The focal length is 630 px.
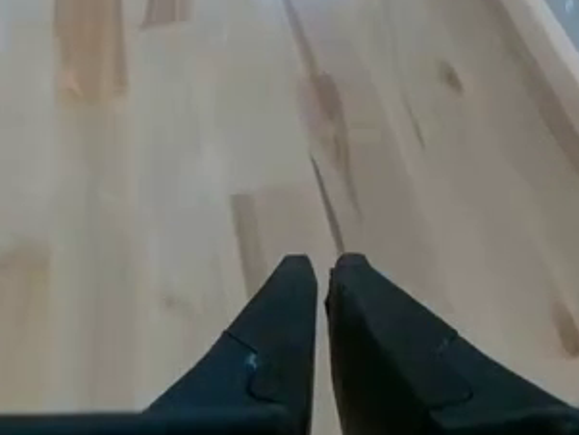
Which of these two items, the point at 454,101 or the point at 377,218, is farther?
the point at 454,101

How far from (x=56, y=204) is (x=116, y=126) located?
0.054m

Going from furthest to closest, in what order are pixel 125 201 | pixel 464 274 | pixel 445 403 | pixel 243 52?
pixel 243 52 → pixel 125 201 → pixel 464 274 → pixel 445 403

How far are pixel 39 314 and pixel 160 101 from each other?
5.05 inches

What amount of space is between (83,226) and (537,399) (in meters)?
0.271

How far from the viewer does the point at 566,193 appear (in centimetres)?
29.3

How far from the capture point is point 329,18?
0.362 m

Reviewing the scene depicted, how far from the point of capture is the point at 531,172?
0.986ft

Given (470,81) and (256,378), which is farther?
(470,81)

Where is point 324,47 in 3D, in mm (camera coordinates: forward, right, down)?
(351, 19, -97)

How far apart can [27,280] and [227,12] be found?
191 mm

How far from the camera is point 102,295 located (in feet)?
0.932

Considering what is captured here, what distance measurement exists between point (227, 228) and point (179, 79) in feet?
0.328

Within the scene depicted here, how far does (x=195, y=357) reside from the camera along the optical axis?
0.877ft

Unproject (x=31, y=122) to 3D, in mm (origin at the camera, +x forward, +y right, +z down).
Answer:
(337, -140, -52)

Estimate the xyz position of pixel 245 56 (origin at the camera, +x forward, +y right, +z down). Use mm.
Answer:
(352, -25, -91)

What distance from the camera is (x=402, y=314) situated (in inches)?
3.22

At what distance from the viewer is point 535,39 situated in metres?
0.342

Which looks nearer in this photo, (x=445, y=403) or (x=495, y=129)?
(x=445, y=403)

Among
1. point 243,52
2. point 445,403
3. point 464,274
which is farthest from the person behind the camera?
point 243,52

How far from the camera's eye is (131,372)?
10.46 inches

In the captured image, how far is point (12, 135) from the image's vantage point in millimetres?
334
